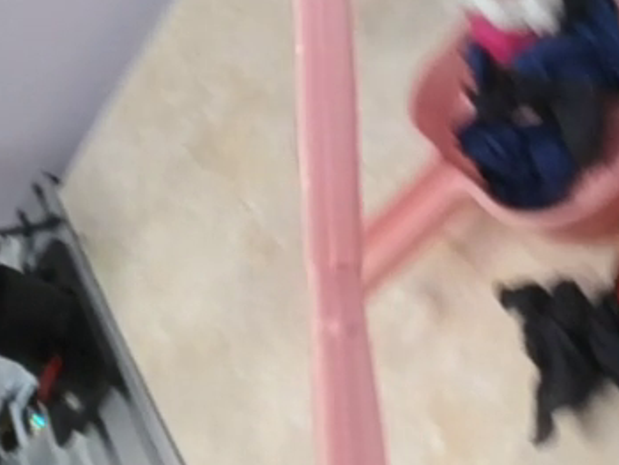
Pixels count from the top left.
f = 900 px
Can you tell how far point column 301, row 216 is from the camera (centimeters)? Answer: 49.6cm.
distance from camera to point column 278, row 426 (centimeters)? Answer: 44.3cm.
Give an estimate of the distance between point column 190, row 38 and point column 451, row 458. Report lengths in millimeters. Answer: 450mm.
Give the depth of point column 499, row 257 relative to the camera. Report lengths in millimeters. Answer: 377mm.
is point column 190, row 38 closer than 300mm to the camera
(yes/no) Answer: No.
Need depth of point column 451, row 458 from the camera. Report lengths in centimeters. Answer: 35.6cm.
